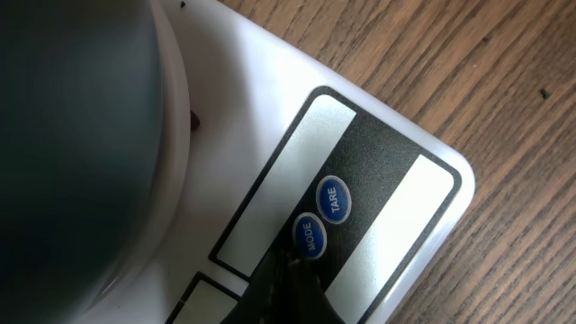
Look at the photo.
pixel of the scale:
(256, 76)
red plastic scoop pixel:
Red plastic scoop not found
